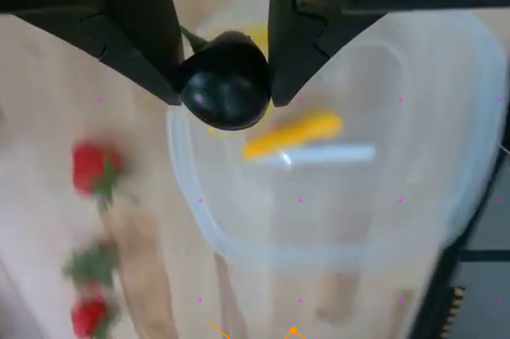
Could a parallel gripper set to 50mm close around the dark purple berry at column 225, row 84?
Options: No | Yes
Yes

